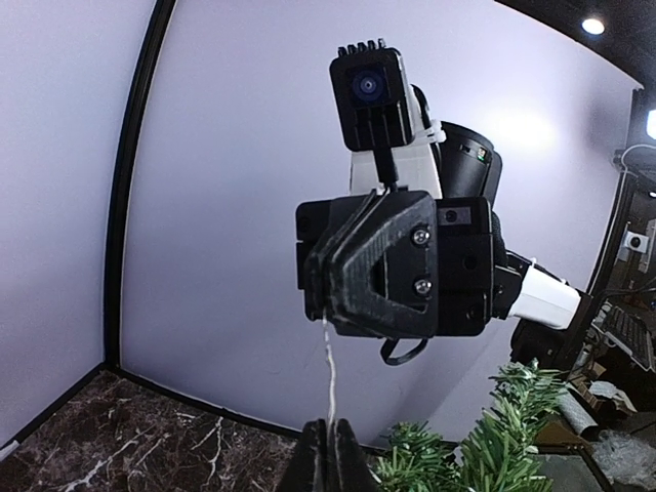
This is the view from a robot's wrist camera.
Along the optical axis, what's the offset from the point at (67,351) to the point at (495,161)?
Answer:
-32.4 cm
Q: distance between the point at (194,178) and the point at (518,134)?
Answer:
61.3 cm
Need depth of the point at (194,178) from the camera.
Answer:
63.2 cm
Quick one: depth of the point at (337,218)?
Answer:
13.8 cm
